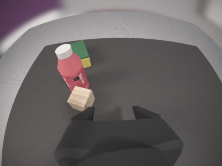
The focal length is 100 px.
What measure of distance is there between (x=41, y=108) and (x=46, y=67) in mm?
159

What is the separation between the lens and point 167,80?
252 millimetres

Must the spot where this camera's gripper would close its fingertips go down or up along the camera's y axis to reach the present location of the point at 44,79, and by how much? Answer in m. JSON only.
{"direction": "up", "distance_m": 0.048}

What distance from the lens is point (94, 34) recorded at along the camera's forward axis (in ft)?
7.273

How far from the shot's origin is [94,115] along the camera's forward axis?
8.09 inches

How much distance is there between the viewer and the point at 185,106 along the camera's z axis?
0.666 ft

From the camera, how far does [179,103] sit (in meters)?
0.210

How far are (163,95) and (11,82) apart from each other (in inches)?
102.48

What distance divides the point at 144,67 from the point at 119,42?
154 millimetres

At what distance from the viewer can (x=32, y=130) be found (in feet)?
0.583

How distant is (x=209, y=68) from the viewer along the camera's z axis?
0.281 meters

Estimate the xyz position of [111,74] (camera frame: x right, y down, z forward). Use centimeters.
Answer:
(0.1, -2.2, 27.0)

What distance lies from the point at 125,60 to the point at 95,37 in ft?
6.845

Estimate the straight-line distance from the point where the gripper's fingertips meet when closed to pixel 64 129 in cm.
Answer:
12.6

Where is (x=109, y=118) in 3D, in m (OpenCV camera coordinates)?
(-0.002, 0.074, 0.201)

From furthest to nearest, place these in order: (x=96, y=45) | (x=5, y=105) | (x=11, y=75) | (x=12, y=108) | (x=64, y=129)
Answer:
(x=11, y=75), (x=5, y=105), (x=96, y=45), (x=12, y=108), (x=64, y=129)

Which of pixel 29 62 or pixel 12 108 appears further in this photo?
pixel 29 62

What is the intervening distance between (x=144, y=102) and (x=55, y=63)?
0.981 feet

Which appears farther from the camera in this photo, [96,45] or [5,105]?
[5,105]

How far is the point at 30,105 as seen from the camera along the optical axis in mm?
219

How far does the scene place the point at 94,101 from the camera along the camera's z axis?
22.6cm

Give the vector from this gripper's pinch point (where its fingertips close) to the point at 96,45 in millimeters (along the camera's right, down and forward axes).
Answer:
(-59, -177, 208)

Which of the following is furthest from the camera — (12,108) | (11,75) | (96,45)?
(11,75)

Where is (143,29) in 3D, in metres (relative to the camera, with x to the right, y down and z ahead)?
(0.872, -1.425, 2.352)

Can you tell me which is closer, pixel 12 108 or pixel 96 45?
pixel 12 108

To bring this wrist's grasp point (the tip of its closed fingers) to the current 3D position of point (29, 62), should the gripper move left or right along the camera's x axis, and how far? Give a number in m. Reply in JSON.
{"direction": "left", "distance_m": 1.909}

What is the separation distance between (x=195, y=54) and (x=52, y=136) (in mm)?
584
